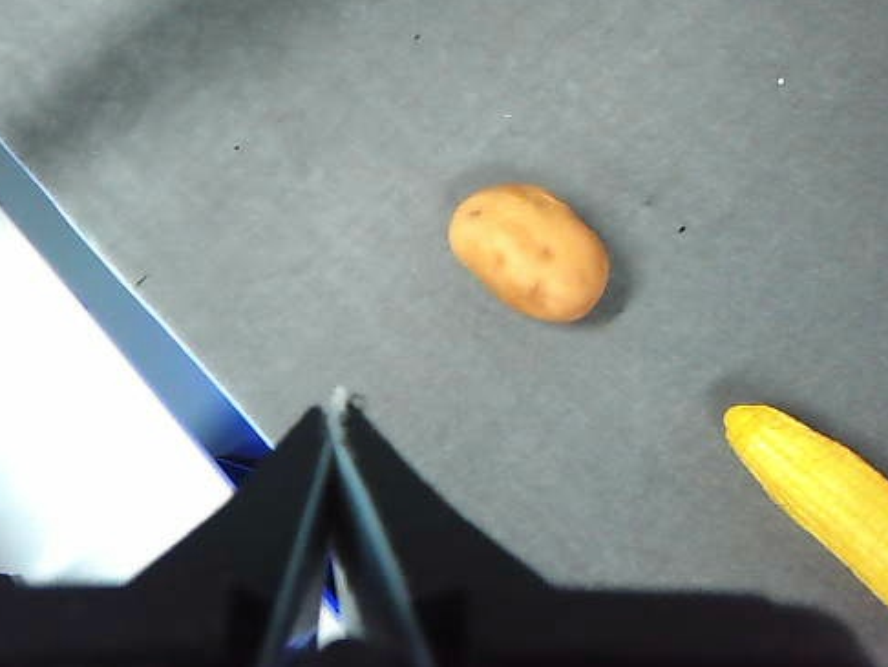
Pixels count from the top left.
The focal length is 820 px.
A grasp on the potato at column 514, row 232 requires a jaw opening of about 6 centimetres.
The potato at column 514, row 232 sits 43 centimetres from the camera.
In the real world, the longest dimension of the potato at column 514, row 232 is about 9 centimetres.
